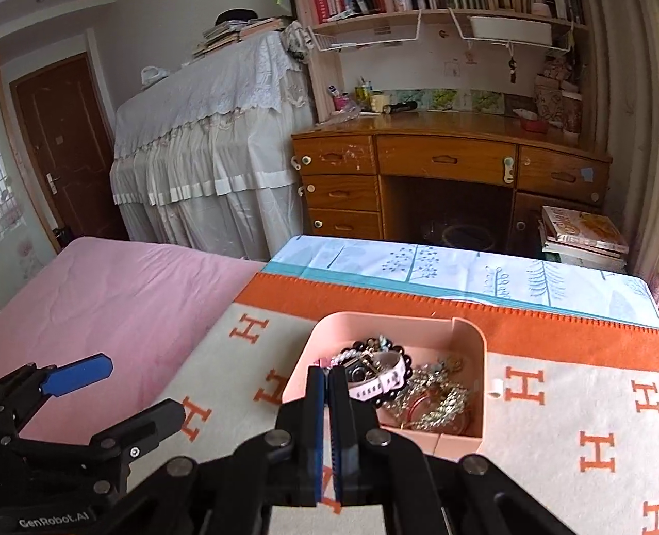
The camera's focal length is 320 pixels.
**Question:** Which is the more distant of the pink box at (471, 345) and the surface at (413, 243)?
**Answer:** I think the surface at (413, 243).

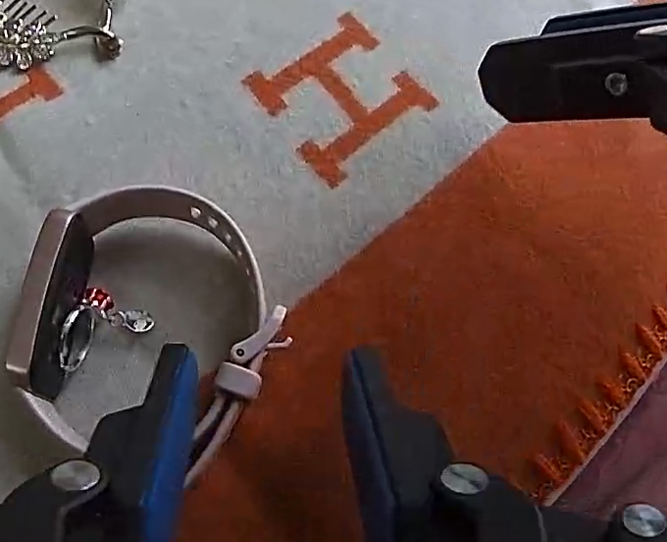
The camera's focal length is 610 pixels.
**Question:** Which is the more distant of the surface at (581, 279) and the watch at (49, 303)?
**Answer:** I think the surface at (581, 279).

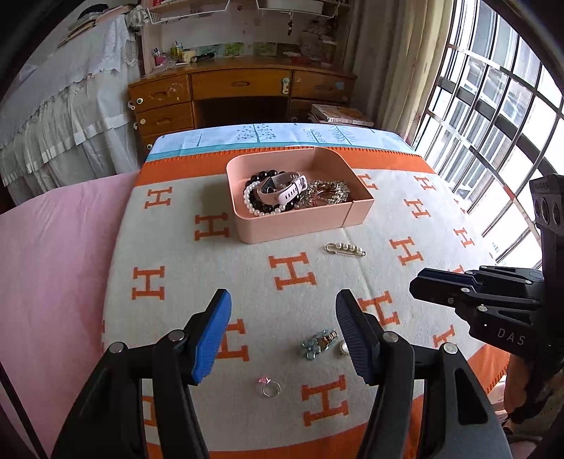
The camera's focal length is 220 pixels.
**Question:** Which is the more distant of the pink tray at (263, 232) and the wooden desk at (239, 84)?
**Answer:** I think the wooden desk.

